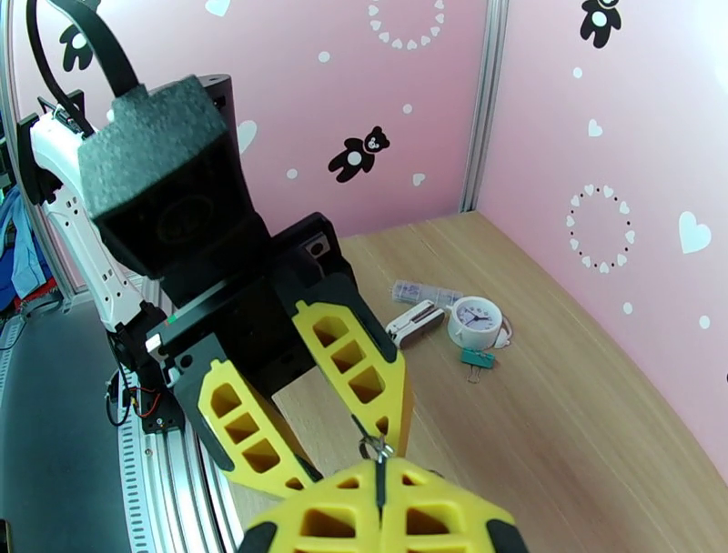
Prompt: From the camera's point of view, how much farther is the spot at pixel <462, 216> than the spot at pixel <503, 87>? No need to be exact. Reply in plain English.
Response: Around 0.15 meters deeper.

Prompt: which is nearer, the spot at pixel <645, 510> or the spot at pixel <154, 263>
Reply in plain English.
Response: The spot at pixel <154, 263> is the nearer one.

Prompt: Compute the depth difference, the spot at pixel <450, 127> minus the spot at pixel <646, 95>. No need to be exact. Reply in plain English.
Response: It's 0.41 meters farther away.

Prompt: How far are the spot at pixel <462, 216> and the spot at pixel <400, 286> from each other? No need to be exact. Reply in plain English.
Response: Estimated: 0.33 meters.

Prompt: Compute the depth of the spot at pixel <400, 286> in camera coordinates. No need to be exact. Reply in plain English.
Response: About 0.70 meters from the camera.

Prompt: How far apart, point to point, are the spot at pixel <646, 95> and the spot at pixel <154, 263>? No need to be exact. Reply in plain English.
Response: About 0.70 meters apart.

